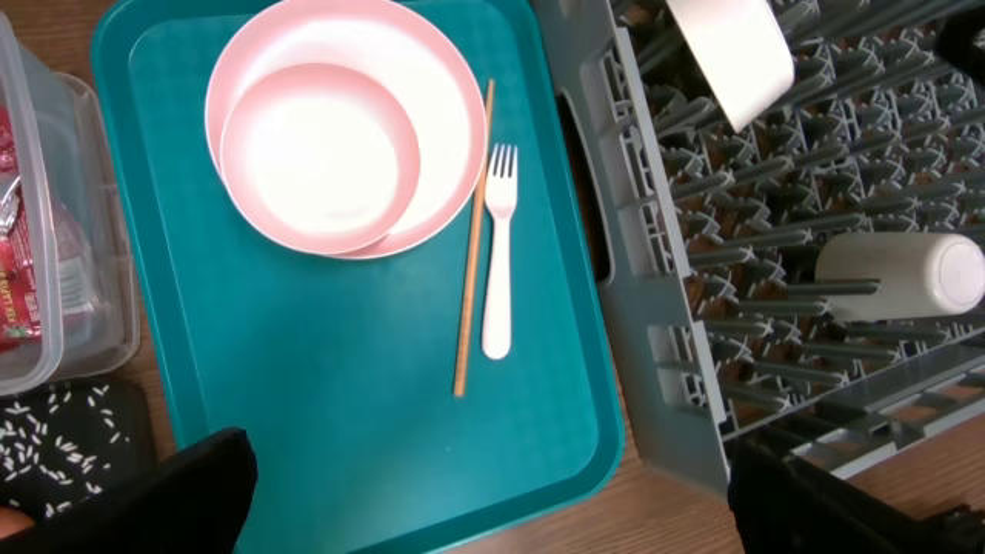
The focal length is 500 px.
lateral gap from the gripper to the teal tray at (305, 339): left by 5 inches
the white fork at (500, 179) along-axis offset from the gripper tips: 12 inches
remaining TCP advance to the teal tray: 9 inches
the wooden chopstick distance (gripper tips): 13 inches
